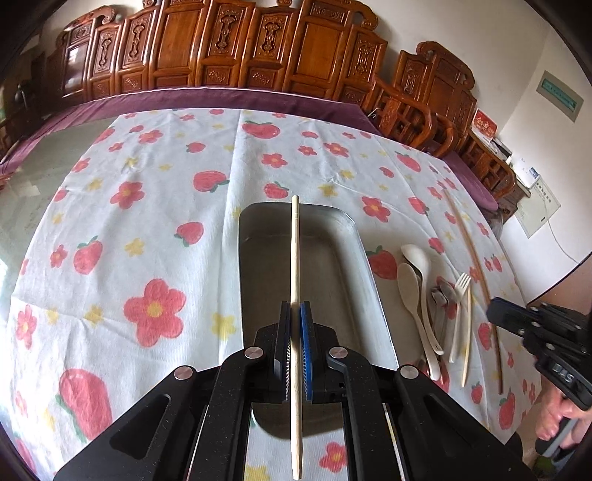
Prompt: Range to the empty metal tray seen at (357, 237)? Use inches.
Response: 9.1

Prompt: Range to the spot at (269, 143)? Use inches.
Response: 15.4

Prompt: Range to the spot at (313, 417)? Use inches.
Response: 6.6

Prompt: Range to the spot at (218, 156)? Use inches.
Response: 13.3

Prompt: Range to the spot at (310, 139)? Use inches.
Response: 17.2

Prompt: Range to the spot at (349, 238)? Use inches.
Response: 9.7

